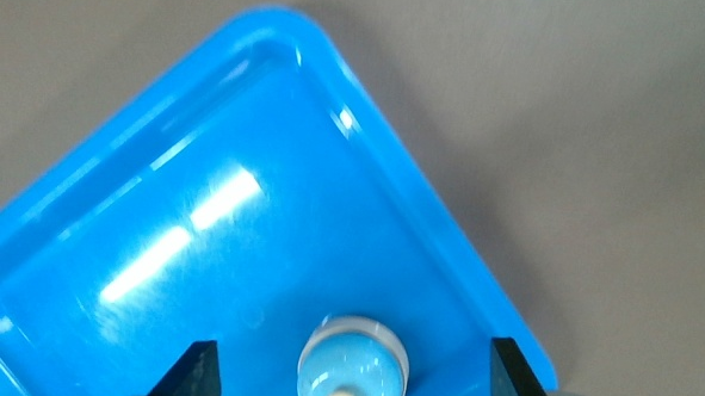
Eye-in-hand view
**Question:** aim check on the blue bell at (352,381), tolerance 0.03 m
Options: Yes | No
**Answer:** No

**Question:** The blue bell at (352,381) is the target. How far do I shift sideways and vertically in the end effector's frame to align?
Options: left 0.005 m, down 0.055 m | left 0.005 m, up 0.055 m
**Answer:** left 0.005 m, down 0.055 m

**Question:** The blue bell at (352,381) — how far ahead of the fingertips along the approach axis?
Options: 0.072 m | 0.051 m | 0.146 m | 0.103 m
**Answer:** 0.072 m

